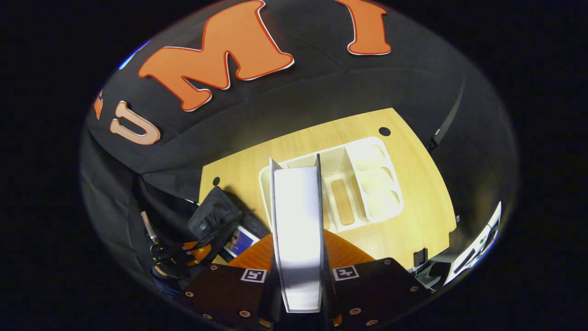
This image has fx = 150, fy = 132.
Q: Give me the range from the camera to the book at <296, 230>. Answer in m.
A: That's 0.097m.
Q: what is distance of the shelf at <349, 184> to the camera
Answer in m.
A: 0.472m, roughly.
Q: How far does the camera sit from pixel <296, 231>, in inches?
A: 3.8in.
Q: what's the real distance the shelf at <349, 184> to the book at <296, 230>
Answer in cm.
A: Around 41.7cm, point to point.
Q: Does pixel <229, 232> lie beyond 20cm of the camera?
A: Yes
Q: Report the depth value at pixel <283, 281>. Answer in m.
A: 0.084m or so.
